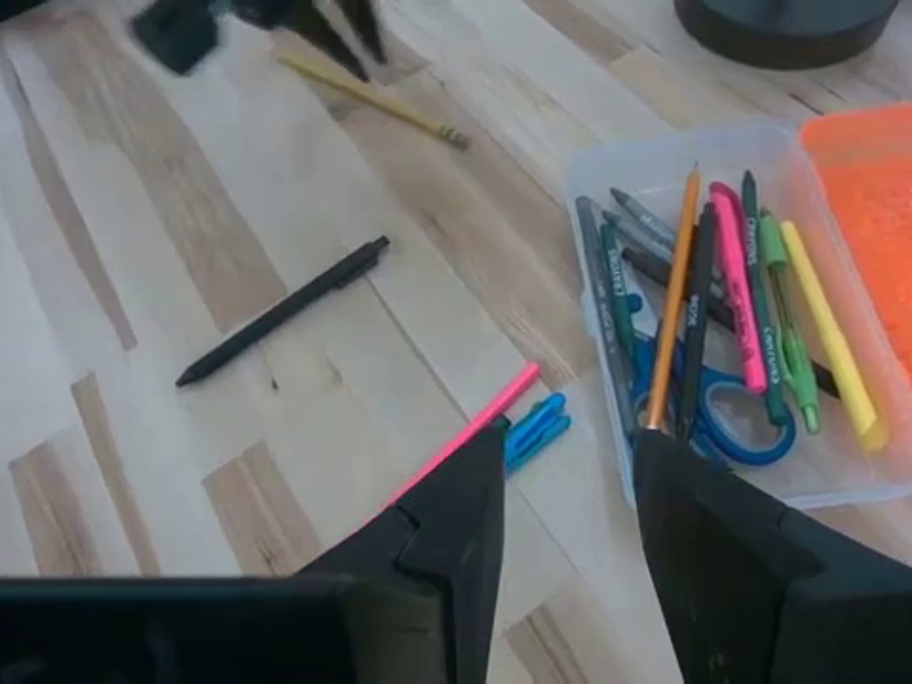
Operator: If I add a logo on one half, which half makes it overlap the pink pencil at [726, 202], right or left?
Robot: right
Operator: Turn this picture upside down. Is the pink pencil at [726, 202] then on the right or left of the black pen at [360, 263]?
Robot: left
